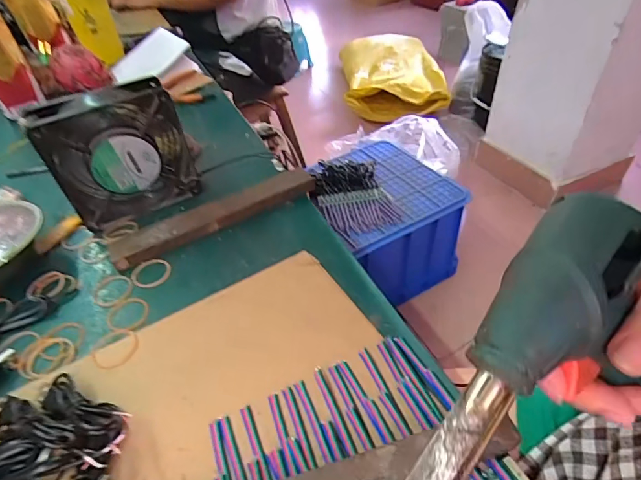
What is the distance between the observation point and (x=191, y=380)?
27.8 centimetres

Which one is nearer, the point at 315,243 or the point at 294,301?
the point at 294,301

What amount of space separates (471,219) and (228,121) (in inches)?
49.08

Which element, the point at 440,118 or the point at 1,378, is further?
the point at 440,118

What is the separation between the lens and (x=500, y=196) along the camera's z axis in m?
1.602

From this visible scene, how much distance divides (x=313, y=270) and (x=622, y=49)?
139.2 cm

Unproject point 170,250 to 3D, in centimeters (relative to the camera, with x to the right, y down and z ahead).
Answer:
(-13.9, 0.9, 37.5)

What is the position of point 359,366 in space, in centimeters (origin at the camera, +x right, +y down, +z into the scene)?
(2.7, 8.7, 27.8)

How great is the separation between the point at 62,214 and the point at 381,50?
2235mm

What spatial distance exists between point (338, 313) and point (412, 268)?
0.885 metres

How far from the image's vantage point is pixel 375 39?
7.482 ft

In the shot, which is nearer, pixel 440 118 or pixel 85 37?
pixel 85 37

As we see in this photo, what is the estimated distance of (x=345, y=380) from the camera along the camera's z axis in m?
0.272

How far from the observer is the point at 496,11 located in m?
1.967

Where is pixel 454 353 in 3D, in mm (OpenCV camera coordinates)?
(373, 317, 1128)

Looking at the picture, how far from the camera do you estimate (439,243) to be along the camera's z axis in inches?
46.01

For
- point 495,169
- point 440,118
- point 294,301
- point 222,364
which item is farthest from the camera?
point 440,118

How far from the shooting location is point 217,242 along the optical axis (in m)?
0.386

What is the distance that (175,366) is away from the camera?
28.8cm

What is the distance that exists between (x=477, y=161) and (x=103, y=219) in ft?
5.040

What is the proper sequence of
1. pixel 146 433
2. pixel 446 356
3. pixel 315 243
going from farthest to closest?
pixel 446 356 > pixel 315 243 > pixel 146 433

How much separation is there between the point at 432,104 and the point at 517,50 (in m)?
0.576

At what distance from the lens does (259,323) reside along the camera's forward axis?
308 mm
